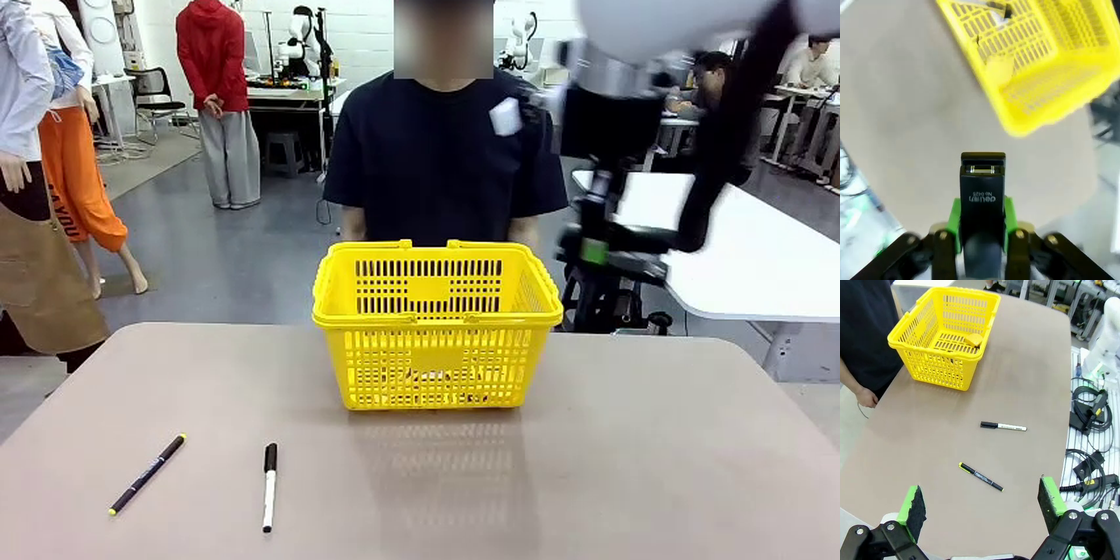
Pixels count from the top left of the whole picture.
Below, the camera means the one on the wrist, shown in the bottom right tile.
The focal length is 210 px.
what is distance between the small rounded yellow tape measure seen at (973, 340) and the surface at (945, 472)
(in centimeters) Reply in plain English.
Approximately 49.1 cm.
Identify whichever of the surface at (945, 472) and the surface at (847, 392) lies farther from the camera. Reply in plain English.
The surface at (847, 392).
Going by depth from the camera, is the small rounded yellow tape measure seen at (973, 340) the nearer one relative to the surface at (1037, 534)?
No.
